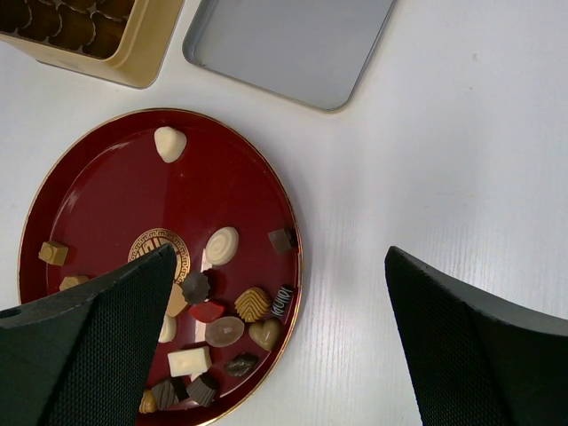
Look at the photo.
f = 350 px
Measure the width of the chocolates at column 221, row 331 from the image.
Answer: Around 3.4 cm
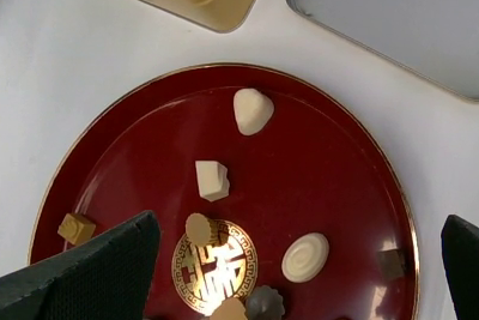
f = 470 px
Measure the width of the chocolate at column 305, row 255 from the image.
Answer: Around 2.6 cm
